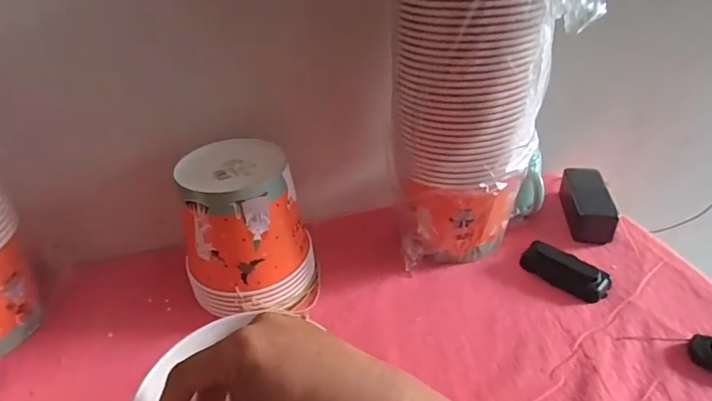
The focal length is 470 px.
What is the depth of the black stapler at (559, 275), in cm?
60.2
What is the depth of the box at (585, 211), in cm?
70.4
